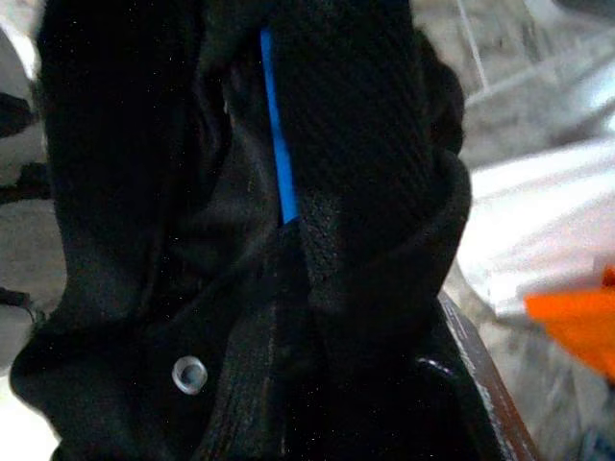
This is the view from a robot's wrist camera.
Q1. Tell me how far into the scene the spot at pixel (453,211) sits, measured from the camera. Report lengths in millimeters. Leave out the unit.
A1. 57

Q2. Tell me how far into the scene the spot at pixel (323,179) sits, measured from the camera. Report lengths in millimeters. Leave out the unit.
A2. 56

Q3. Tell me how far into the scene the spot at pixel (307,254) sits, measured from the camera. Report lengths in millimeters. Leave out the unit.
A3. 61

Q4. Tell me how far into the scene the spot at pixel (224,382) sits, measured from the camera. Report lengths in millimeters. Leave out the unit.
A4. 58

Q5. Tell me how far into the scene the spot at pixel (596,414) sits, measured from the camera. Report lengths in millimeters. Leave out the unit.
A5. 1042

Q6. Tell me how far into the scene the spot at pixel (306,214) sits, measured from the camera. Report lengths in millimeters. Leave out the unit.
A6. 58

